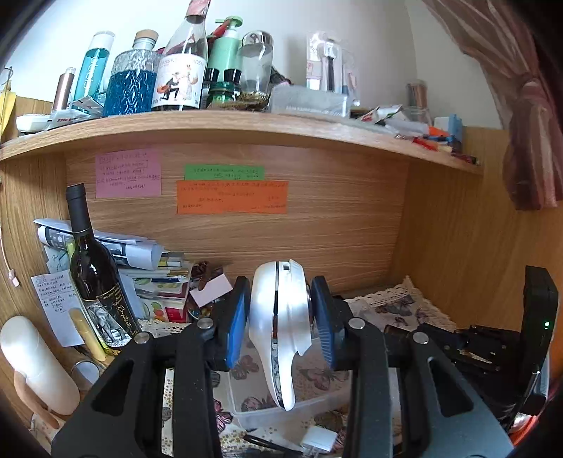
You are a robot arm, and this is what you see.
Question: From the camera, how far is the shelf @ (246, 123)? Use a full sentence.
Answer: From the lens, the shelf @ (246, 123) is about 0.153m away.

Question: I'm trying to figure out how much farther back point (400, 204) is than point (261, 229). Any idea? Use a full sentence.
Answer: Measured from the camera, point (400, 204) sits behind point (261, 229) by 0.074m.

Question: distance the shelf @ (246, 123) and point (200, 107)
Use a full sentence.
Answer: The straight-line distance between the shelf @ (246, 123) and point (200, 107) is 0.082m.

